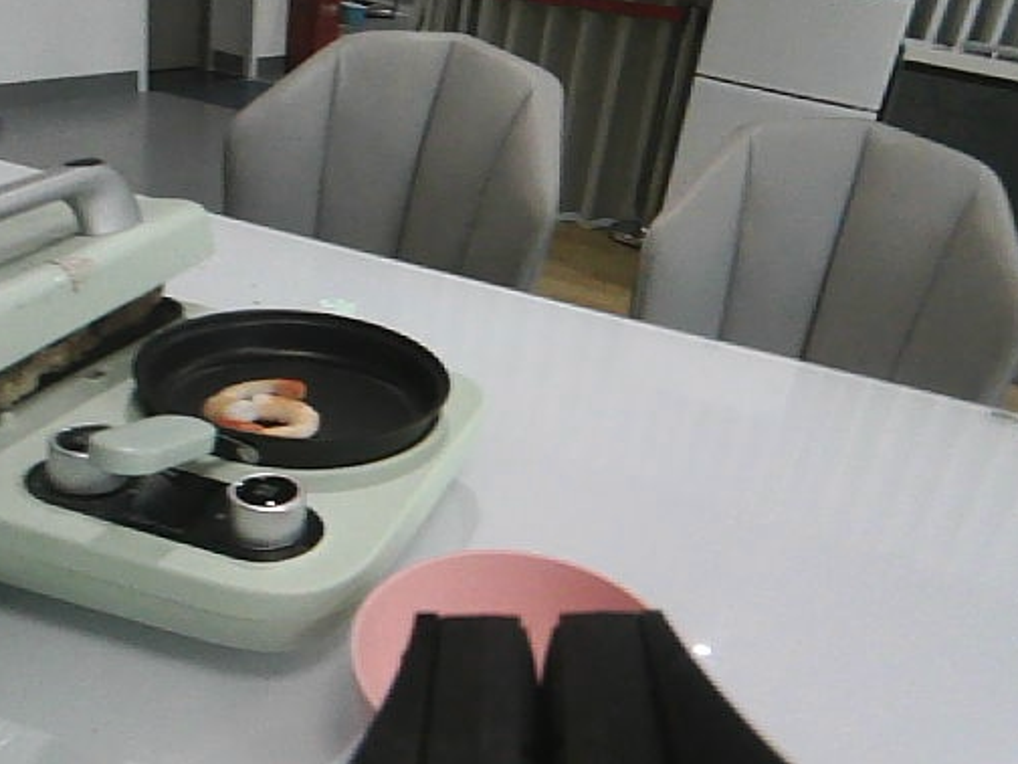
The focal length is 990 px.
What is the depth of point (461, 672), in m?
0.10
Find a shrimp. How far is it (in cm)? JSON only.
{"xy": [265, 407], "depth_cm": 51.4}
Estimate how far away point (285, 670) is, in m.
0.44
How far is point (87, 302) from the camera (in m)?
0.50
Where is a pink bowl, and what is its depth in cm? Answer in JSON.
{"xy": [538, 589], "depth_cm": 45.8}
